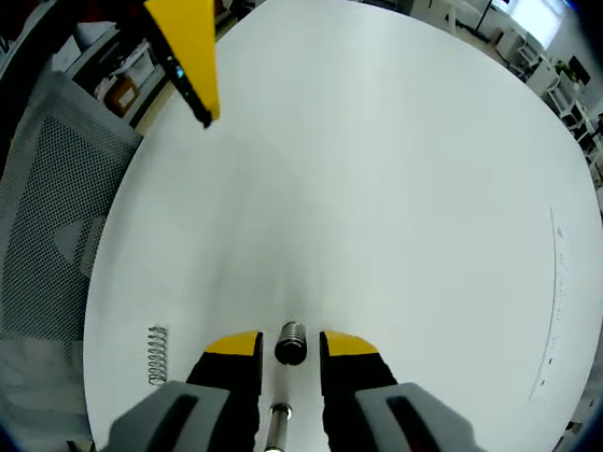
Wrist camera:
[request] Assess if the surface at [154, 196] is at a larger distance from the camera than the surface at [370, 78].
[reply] no
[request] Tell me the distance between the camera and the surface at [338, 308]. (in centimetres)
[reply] 16 centimeters
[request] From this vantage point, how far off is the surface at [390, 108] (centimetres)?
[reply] 21 centimeters
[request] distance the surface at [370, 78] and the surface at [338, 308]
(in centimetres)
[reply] 26 centimeters
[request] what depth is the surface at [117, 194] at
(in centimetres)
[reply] 18 centimeters
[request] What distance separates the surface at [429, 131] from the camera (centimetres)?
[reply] 21 centimeters
